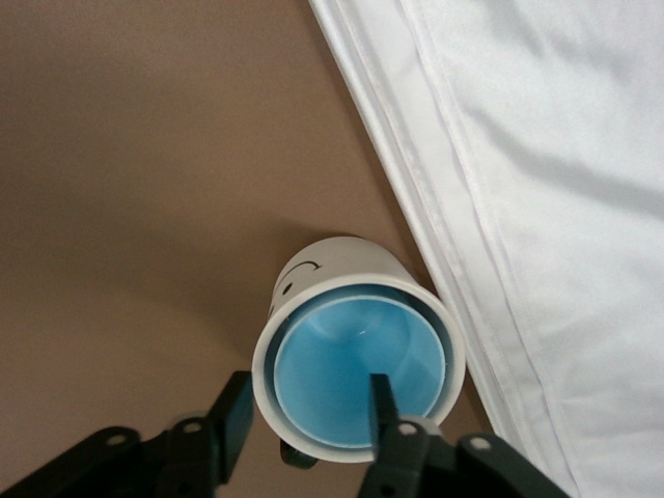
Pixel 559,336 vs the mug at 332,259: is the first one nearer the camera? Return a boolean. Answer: false
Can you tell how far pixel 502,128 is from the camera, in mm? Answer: 254 mm
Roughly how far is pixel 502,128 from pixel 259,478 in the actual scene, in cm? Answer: 30.3 cm
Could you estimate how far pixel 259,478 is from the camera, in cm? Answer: 30.2 cm
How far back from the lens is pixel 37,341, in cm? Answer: 27.1 cm
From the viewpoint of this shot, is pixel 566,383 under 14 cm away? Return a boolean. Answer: false
